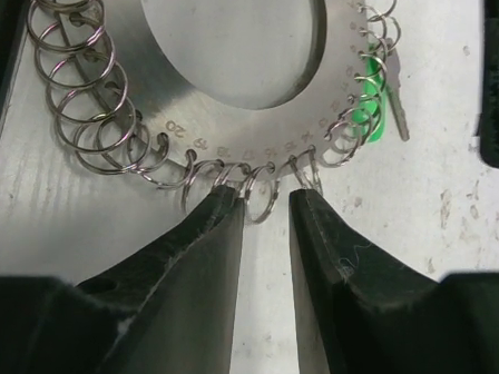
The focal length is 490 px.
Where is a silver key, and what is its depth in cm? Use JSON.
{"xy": [398, 110], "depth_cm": 24.9}
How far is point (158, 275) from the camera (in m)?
0.080
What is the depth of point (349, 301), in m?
0.062
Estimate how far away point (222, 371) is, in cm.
11.5
